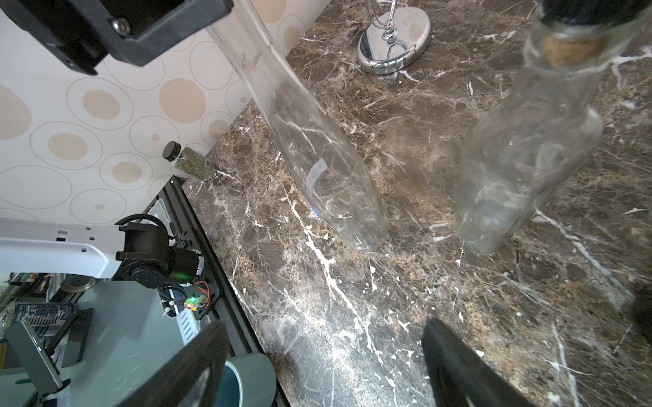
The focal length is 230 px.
Vertical misalignment, gripper frame, to the bottle at pixel (533, 140): how much and which way?
=> 6.2 centimetres up.
From the jaws, how far left or right is the bottle at pixel (533, 140)?
=> 10.7 centimetres to the right.
Project the fingertip-to-bottle at pixel (533, 140) vector onto the approach axis: how long is it?
=> 5.7 centimetres.
